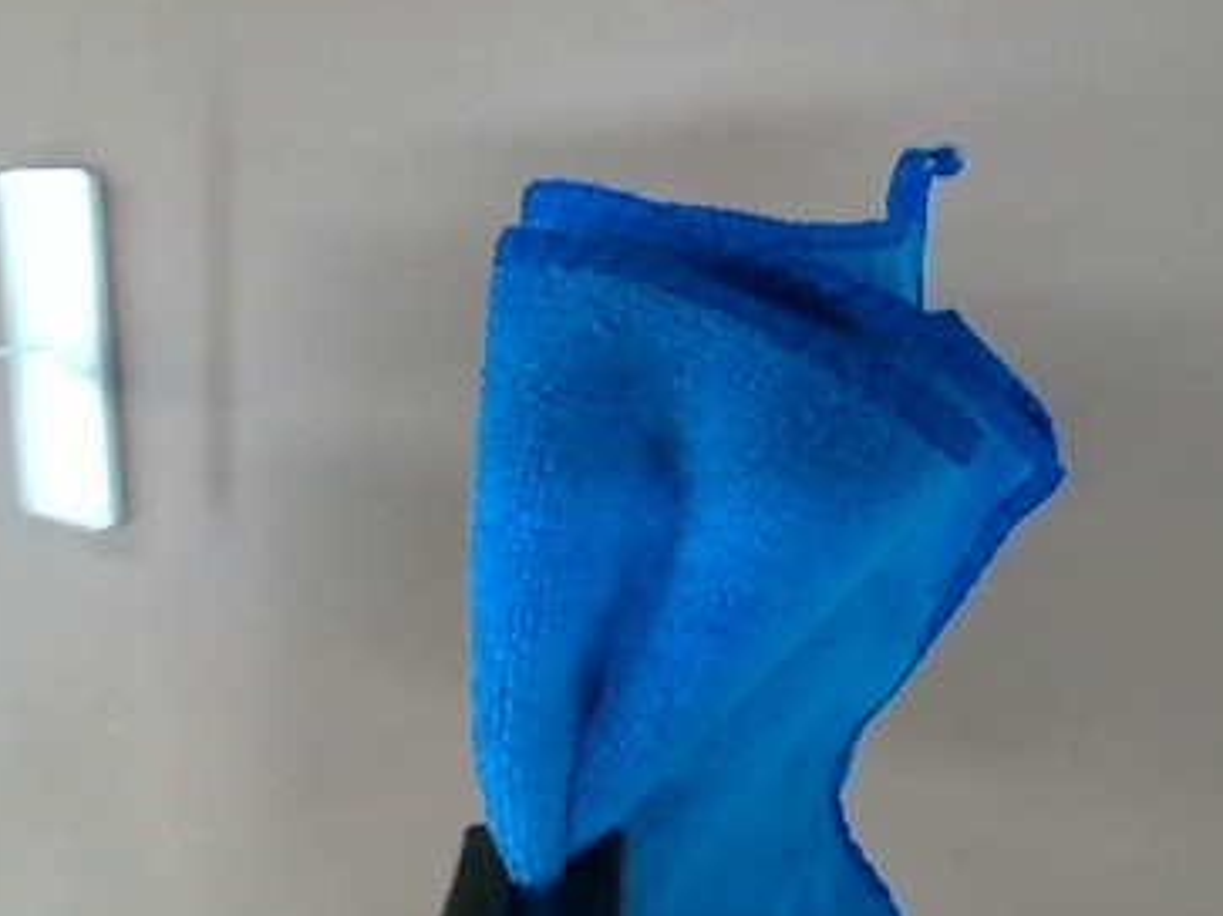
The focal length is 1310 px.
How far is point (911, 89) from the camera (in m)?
0.49
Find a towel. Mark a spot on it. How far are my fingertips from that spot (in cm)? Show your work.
Where the fingertips would meet: pixel (542, 897), depth: about 16.4 cm
Towel: pixel (759, 466), depth: about 14.4 cm
Ahead = object depth - fingertip depth = 14.4 - 16.4 = -2.0 cm
Right of the fingertips: about 2.5 cm
Down from the fingertips: about -5.5 cm
Total distance = sqrt(ahead^2 + right^2 + down^2) = sqrt((-2.0)^2 + 2.5^2 + (-5.5)^2) = 6.4 cm
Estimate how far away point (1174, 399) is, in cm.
45.1
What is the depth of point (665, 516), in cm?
14.7
